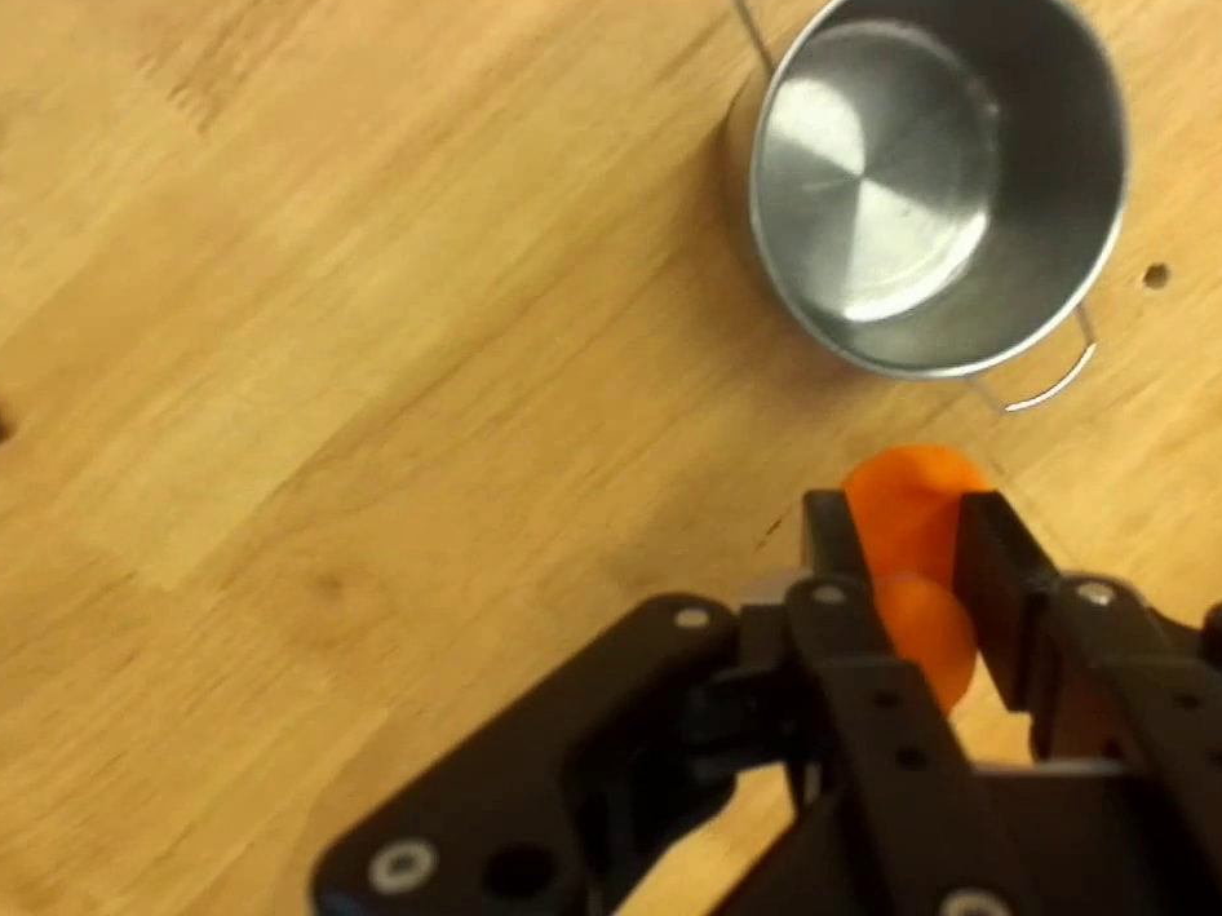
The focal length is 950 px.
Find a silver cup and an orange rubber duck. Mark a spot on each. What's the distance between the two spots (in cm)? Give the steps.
Silver cup: at (885, 178), depth ≈ 28.6 cm
Orange rubber duck: at (922, 633), depth ≈ 15.4 cm
Difference across the image ≈ 11.4 cm
Depth difference = 28.6 - 15.4 = 13.2 cm
Total distance = √(difference across the image² + depth difference²) = √(11.4² + 13.2²) = 17.4 cm
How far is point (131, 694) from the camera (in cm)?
29.3
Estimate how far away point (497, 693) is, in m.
0.315
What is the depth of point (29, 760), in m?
0.293
